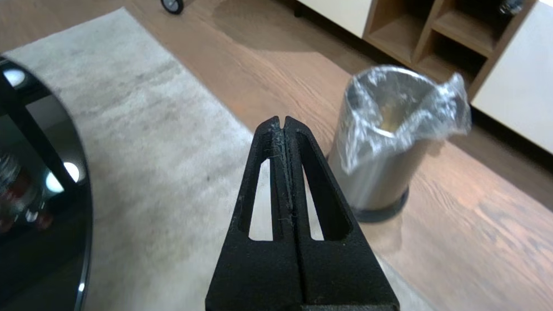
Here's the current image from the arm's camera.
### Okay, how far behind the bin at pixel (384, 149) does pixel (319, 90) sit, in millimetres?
582 mm

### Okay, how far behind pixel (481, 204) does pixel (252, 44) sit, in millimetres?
396 mm

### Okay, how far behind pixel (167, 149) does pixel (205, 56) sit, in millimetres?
287 mm

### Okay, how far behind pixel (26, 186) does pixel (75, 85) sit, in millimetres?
781 mm

